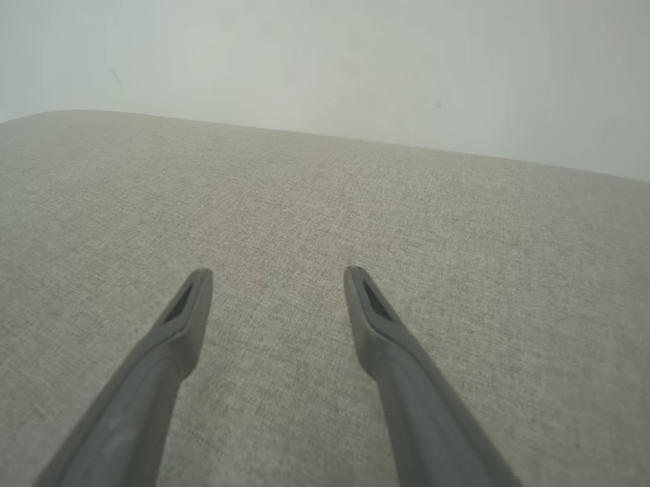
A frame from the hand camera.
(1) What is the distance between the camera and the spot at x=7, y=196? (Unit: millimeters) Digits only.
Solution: 203
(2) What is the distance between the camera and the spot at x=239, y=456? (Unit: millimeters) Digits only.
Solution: 86
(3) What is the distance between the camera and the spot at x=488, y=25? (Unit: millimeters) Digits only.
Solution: 392
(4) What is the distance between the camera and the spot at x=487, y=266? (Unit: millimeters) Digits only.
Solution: 153
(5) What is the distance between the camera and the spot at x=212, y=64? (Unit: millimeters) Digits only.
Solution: 534
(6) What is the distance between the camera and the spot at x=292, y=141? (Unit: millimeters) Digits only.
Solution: 303
